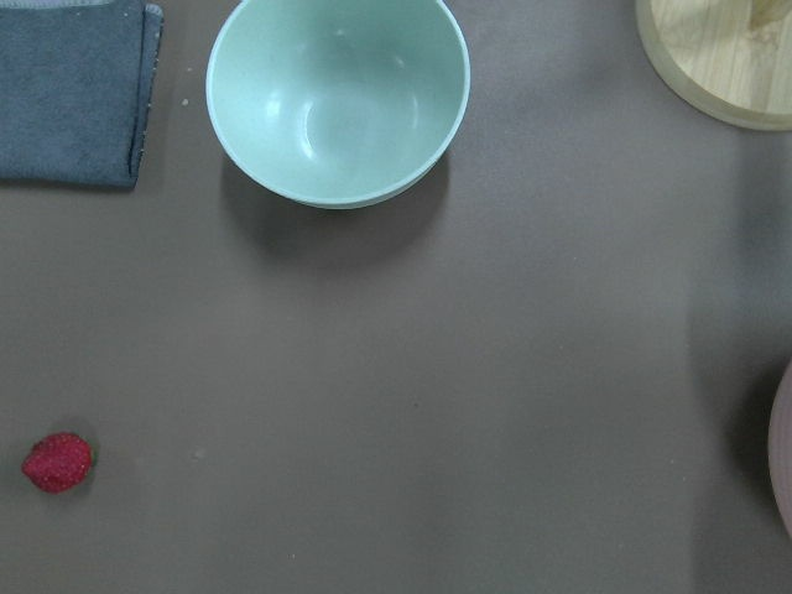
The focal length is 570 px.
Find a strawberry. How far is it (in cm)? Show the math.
Location: (58, 460)
Endpoints: (39, 442), (80, 482)
Apparent span = sqrt((80 - 39)^2 + (482 - 442)^2) = 57 px
Real span: about 3.0 cm
Depth = focal length * real span / apparent span = 570 * 3.0 / 57 = 30.0 cm
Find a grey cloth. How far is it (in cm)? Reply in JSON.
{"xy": [78, 58], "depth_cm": 35.0}
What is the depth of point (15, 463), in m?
0.33
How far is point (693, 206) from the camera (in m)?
0.33
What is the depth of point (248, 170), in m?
0.28
